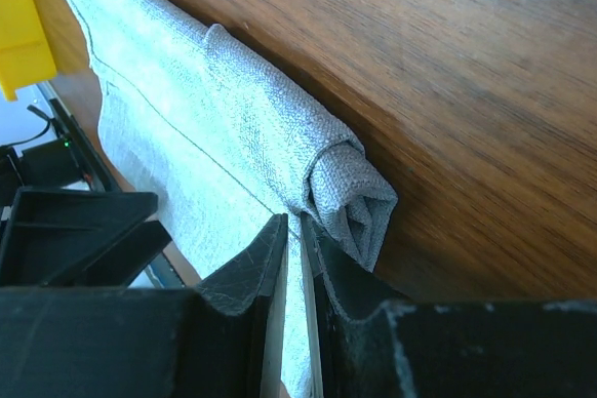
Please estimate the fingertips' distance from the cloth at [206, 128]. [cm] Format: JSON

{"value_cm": 6.3}

